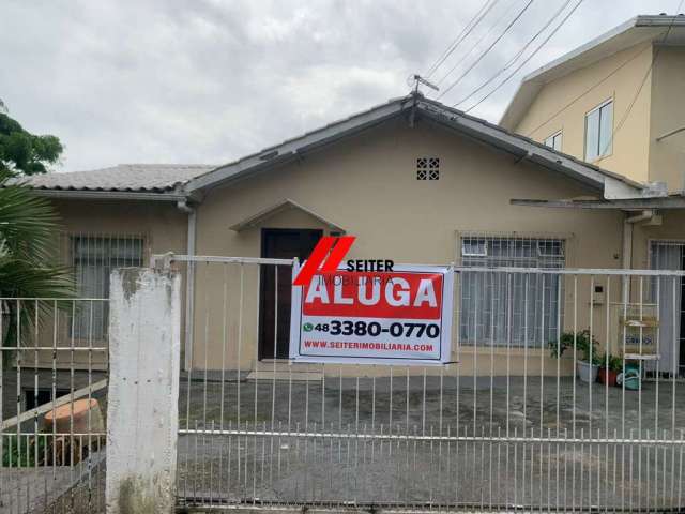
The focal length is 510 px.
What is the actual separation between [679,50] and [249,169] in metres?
8.03

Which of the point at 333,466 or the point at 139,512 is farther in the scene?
the point at 333,466

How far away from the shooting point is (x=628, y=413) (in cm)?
657

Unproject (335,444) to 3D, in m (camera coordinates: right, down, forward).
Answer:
(-0.07, 1.89, 5.19)

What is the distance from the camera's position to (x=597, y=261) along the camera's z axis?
28.5ft

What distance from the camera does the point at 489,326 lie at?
28.5 ft

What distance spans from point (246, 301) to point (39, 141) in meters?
16.6

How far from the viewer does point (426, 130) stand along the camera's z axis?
8.59 meters

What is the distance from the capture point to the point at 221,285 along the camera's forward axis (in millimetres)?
8617

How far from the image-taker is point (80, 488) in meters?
4.09

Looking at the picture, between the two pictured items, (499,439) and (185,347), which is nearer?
(499,439)

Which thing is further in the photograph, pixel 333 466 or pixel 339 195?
pixel 339 195

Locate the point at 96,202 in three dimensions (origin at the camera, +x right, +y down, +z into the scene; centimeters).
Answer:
(-410, -90, 858)

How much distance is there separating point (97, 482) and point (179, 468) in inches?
25.5

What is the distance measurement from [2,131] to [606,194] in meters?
21.0

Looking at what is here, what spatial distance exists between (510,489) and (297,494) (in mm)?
1718

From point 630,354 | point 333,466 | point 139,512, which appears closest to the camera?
point 139,512

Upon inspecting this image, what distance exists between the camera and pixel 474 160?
8625mm

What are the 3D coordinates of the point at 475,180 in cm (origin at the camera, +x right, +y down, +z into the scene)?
(224, -128, 863)

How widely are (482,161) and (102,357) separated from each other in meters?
6.76

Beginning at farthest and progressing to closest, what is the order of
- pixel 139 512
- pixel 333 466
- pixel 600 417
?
1. pixel 600 417
2. pixel 333 466
3. pixel 139 512

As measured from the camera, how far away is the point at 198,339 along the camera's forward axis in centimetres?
852

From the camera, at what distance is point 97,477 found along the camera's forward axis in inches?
167
